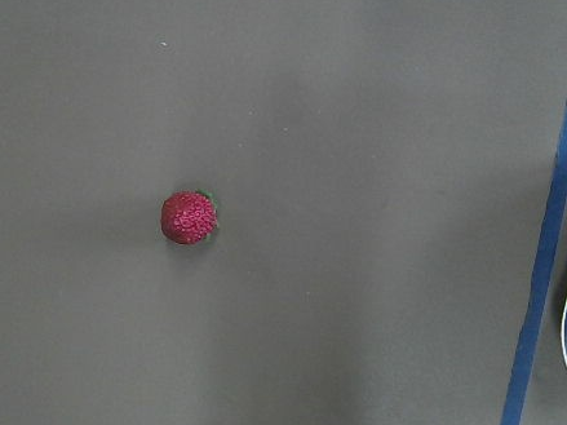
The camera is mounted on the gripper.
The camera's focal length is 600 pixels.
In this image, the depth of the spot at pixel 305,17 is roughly 0.347 meters.
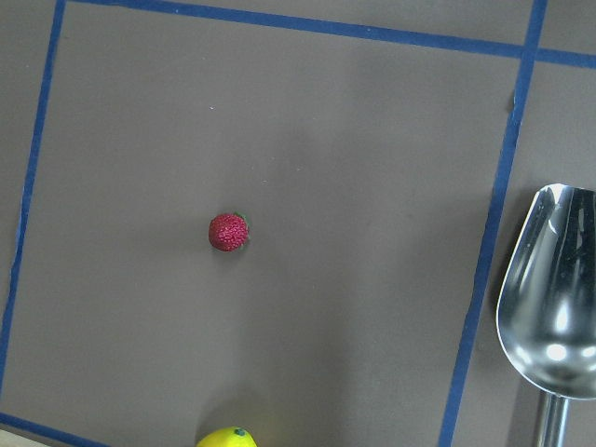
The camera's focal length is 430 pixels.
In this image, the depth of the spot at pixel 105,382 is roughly 0.385 meters.
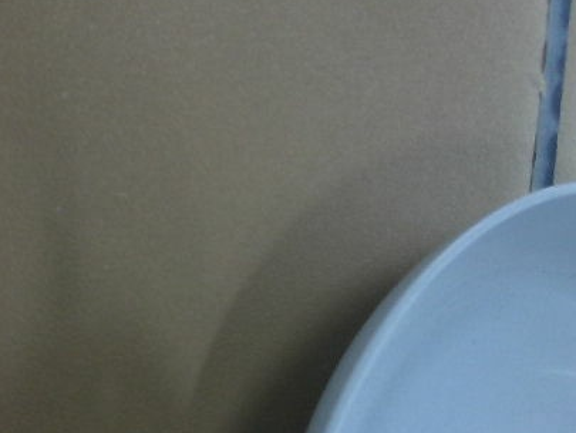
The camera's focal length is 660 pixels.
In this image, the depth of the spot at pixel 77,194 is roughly 0.134 meters.
